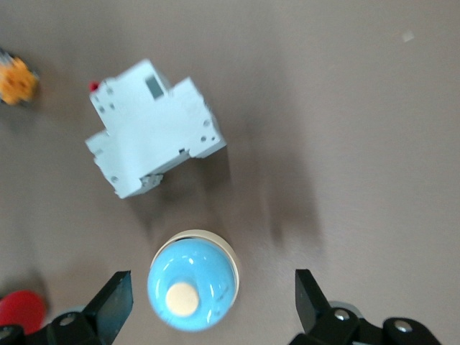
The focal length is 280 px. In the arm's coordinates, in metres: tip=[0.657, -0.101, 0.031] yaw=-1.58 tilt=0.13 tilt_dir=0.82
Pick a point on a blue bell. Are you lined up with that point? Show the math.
Blue bell: pixel (191, 289)
Going straight down, the gripper lands at: (215, 269)
Error right in the image: about -0.014 m
Error up in the image: about -0.009 m
Image right, in the arm's axes = (cos(yaw), sin(yaw)) = (cos(-1.58), sin(-1.58)) = (-0.009, -1.000)
Image up, in the arm's axes = (-sin(yaw), cos(yaw)) = (1.000, -0.009)
Move = error right * image right + error up * image up = -0.014 * (-0.009, -1.000) + (-0.009) * (1.000, -0.009) = (-0.009, 0.014) m
New position = tip + move = (0.657, -0.101) + (-0.009, 0.014) = (0.648, -0.087) m
Length of the move = sqrt((-0.009)^2 + 0.014^2) = 0.017 m
Lined up (within 0.02 m)? 0.017 < 0.02, so yes
